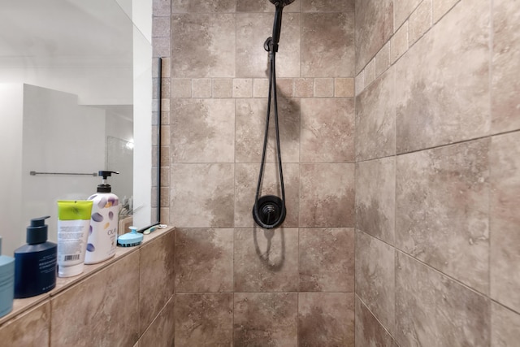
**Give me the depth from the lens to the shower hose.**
around 1.202m

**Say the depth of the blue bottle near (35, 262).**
around 0.517m

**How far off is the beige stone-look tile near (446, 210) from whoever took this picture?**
around 0.668m

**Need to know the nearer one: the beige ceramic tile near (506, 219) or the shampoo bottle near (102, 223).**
the beige ceramic tile

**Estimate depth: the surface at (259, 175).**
around 1.174m

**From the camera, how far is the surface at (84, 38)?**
around 0.963m

